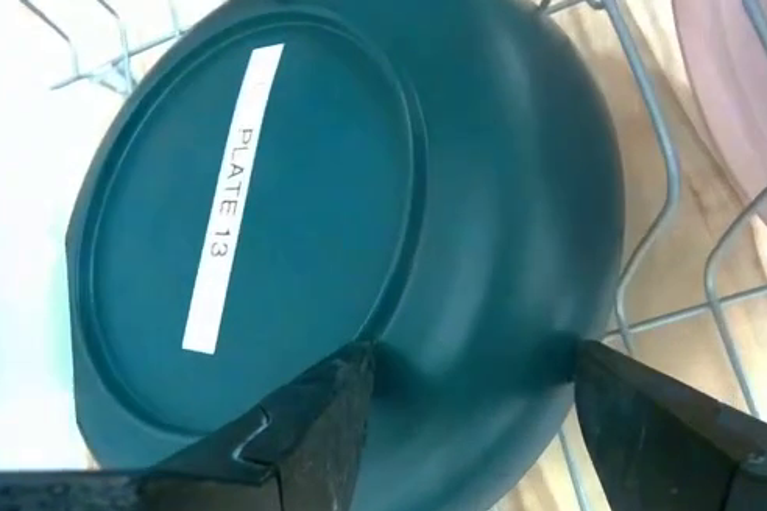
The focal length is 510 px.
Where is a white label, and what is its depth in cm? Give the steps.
Position in the image: (209, 296)
Opposite edges: (197, 350), (265, 48)
Apparent size = sqrt((265 - 197)^2 + (350 - 48)^2) = 310 px
Actual size ≈ 8.4 cm
Distance from the camera = focal length * actual size / apparent size = 510 * 8.4 / 310 = 13.8 cm
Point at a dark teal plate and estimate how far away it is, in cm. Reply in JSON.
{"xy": [374, 200], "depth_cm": 11.4}
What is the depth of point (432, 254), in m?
0.102
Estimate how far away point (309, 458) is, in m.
0.068
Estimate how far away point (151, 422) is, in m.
0.126
